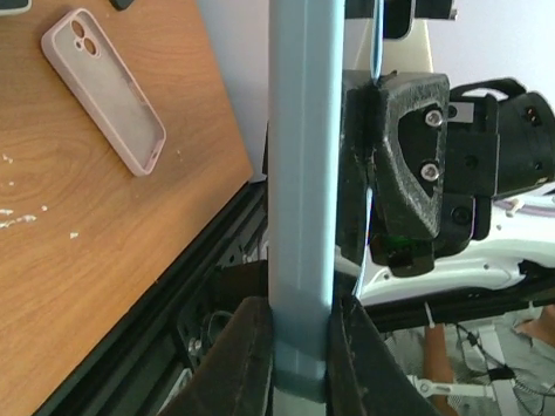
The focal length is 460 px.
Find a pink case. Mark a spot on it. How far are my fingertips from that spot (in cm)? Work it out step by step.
Where the fingertips would meet: pixel (297, 323), depth ~ 9.5 cm
Pink case: pixel (77, 48), depth ~ 39.1 cm
Ahead = object depth - fingertip depth = 39.1 - 9.5 = 29.6 cm
Right of the fingertips ~ -18.5 cm
Down from the fingertips ~ -12.7 cm
Straight-line distance = sqrt(ahead**2 + right**2 + down**2) = sqrt(29.6**2 + (-18.5)**2 + (-12.7)**2) = 37.1 cm
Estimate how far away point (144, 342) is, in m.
0.378
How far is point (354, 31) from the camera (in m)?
0.114
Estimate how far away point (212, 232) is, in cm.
56.1
